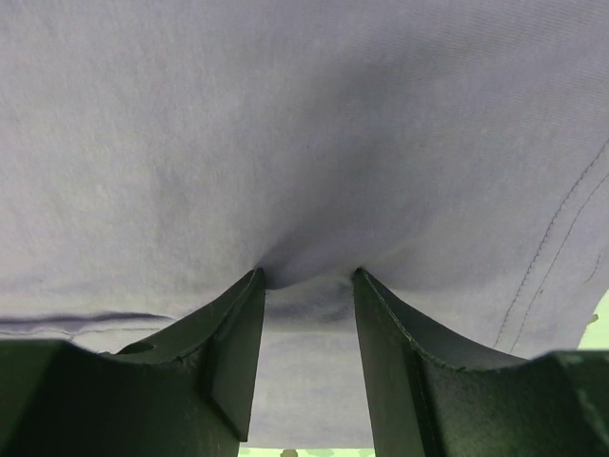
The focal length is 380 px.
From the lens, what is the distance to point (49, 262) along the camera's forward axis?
15.2 cm

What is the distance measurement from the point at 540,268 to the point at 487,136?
6.3 cm

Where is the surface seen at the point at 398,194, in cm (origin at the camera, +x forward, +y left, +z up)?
(13.2, -3.0, 1.4)

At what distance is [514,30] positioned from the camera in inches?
3.97

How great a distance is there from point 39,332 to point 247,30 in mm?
174

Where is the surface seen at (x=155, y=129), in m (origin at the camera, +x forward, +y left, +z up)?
(0.123, 0.052, 0.035)

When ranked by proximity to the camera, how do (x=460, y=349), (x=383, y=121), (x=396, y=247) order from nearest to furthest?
1. (x=460, y=349)
2. (x=383, y=121)
3. (x=396, y=247)

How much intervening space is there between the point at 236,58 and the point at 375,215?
0.227 feet

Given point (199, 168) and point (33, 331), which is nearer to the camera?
point (199, 168)

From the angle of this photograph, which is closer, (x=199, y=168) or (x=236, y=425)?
(x=236, y=425)

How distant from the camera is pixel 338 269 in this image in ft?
0.491

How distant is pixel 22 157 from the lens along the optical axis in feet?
0.421

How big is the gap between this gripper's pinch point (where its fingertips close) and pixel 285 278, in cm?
1.0

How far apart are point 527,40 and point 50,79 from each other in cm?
14.2

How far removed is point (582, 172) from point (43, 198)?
0.192m

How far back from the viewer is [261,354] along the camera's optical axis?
181 millimetres

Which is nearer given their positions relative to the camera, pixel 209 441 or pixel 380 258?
pixel 209 441

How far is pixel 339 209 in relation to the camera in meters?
0.135

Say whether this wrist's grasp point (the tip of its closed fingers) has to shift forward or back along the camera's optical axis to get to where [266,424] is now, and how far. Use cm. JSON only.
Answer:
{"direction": "forward", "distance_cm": 6.2}

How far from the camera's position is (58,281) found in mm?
158

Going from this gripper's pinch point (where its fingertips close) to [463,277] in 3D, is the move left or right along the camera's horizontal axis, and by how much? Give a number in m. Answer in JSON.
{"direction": "right", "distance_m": 0.061}

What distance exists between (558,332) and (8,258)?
0.772ft

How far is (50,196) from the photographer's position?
0.449 ft

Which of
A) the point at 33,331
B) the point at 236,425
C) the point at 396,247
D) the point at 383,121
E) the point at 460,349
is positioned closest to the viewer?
the point at 460,349

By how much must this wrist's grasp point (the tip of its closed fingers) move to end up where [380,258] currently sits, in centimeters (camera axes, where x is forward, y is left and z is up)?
(-0.4, -2.8, 0.9)

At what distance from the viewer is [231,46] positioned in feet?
0.352

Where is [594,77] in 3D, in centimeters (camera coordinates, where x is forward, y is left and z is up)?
(10.7, -8.2, 4.5)
